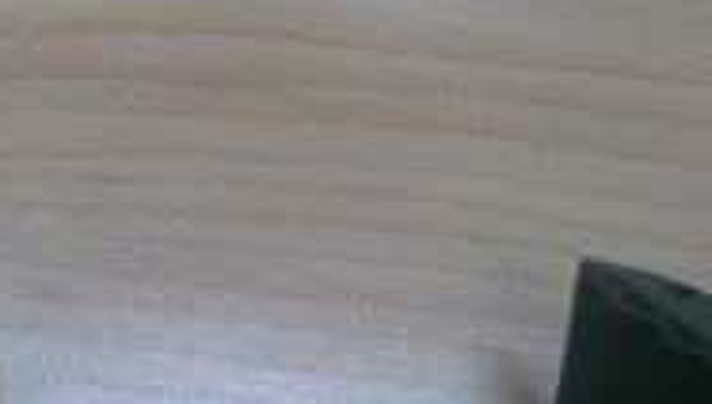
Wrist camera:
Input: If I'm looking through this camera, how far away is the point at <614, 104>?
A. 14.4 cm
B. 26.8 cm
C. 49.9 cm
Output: A
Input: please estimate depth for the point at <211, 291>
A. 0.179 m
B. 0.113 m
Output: B
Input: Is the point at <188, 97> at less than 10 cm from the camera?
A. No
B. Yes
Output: A
